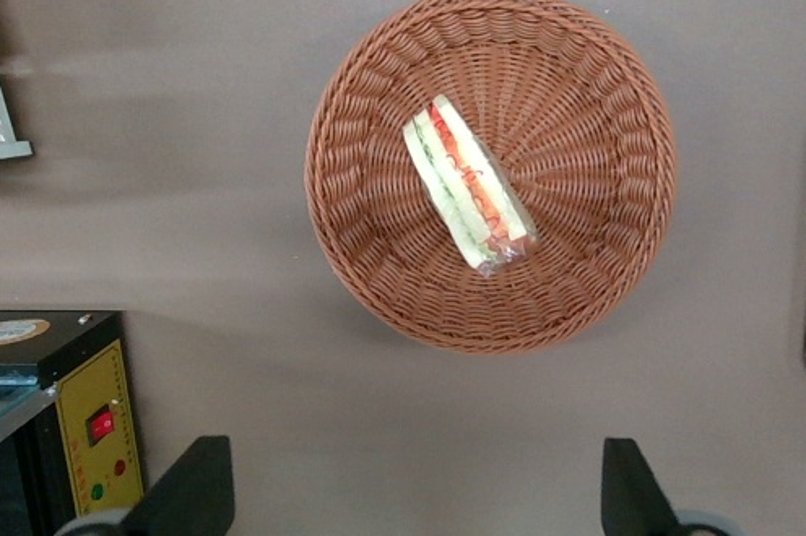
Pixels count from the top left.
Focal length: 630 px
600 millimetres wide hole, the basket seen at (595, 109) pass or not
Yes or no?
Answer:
yes
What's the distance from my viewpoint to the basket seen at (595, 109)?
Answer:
20.5 inches
